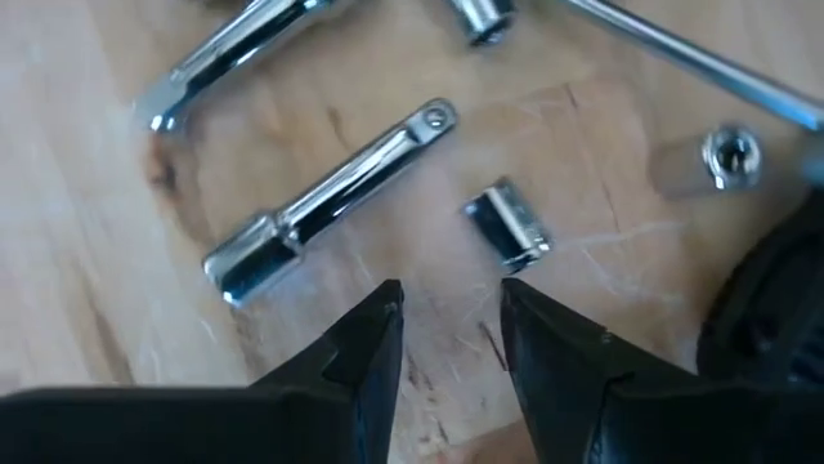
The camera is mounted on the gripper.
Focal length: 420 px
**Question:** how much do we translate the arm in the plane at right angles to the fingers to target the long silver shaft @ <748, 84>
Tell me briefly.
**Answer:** 7.8 cm to the right and 5.4 cm up.

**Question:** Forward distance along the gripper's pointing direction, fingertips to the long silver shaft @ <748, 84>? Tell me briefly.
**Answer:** Roughly 1.9 cm ahead of the tips.

